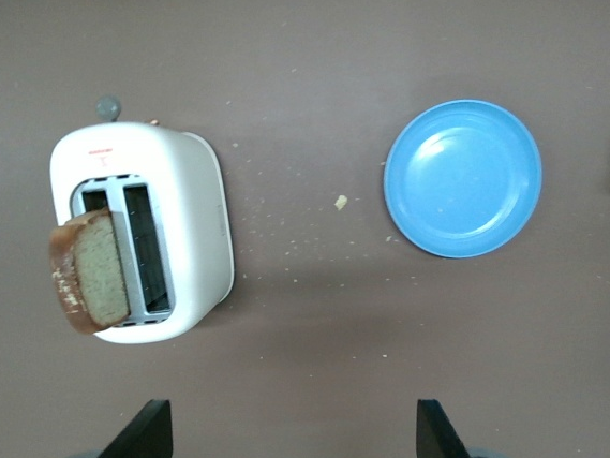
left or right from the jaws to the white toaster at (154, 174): left
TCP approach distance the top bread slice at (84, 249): 194 mm
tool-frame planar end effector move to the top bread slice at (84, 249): 194 mm left / 47 mm up
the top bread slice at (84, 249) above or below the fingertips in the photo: above
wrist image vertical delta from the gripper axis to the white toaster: 115 mm up
